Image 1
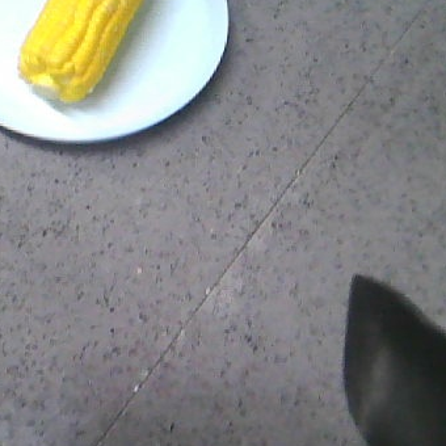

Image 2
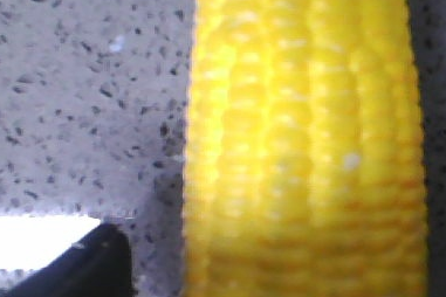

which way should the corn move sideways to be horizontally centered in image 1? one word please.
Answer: Right
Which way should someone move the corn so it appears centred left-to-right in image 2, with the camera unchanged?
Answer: Left
